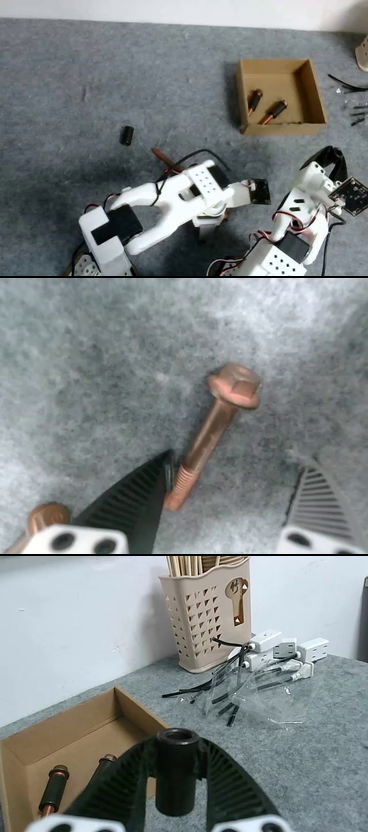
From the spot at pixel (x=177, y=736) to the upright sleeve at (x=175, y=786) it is 23 millimeters.
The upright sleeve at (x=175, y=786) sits 115 millimeters from the camera.
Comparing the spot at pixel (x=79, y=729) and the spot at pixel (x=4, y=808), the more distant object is the spot at pixel (x=79, y=729).
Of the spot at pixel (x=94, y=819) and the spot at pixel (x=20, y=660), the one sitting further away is the spot at pixel (x=20, y=660).
